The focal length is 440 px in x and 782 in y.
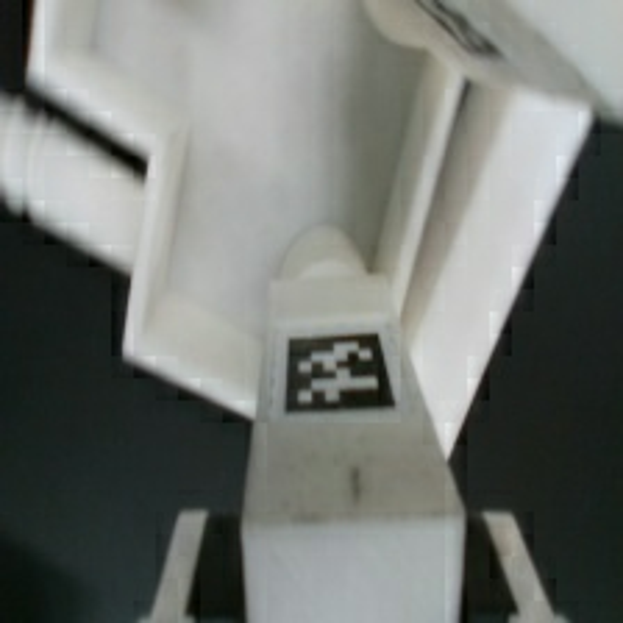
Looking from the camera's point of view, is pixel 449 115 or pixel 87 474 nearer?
pixel 449 115

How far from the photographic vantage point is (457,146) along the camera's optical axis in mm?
124

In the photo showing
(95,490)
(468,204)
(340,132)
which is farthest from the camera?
(95,490)

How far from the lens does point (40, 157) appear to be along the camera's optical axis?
0.121 meters

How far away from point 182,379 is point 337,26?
7.6 centimetres

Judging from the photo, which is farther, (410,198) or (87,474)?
(87,474)

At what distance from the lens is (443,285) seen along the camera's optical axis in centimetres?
12.0

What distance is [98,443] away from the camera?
0.156m

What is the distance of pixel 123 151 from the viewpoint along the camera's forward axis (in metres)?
0.137

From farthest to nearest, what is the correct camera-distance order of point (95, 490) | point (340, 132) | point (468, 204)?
1. point (95, 490)
2. point (340, 132)
3. point (468, 204)

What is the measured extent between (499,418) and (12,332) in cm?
17.1

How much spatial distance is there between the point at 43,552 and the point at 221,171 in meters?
0.106

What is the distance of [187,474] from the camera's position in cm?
16.0

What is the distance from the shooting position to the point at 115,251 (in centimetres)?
12.7

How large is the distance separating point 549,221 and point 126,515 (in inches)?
6.32

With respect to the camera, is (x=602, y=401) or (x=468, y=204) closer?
(x=468, y=204)

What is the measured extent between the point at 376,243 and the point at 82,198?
0.089 meters

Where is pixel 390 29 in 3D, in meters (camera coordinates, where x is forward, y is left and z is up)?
(0.132, -0.022, 0.047)

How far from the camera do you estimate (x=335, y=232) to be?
0.468ft

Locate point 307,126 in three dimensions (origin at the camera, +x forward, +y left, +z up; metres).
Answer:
(0.138, 0.003, 0.032)

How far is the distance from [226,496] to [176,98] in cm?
8.1

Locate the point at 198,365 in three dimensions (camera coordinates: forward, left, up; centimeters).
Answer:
(13.3, 3.5, -1.0)

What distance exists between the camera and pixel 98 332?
0.149 metres
